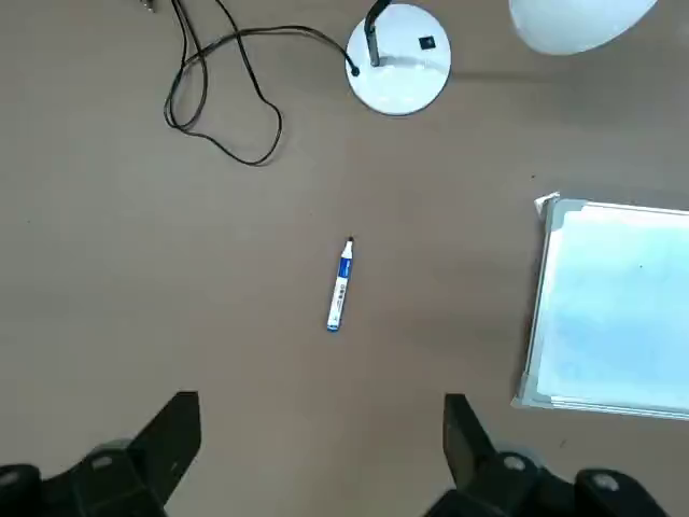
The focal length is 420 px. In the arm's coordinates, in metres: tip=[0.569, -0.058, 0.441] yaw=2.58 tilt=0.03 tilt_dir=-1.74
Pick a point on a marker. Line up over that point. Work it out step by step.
Marker: at (339, 284)
Where the gripper would land: (349, 271)
Offset right in the picture ≈ -0.014 m
Offset up in the picture ≈ -0.018 m
Picture right, in the arm's axes = (cos(yaw), sin(yaw)) = (cos(2.58), sin(2.58)) = (-0.846, 0.533)
Picture up, in the arm's axes = (-sin(yaw), cos(yaw)) = (-0.533, -0.846)
Move = offset right × picture right + offset up × picture up = -0.014 × (-0.846, 0.533) + (-0.018) × (-0.533, -0.846) = (0.021, 0.008) m
Goal = tip + move = (0.569, -0.058) + (0.021, 0.008) = (0.590, -0.050) m
Length of the move = √(0.021² + 0.008²) = 0.022 m
Lined up to begin with (within 0.02 m)? 0.022 ≥ 0.02, so no
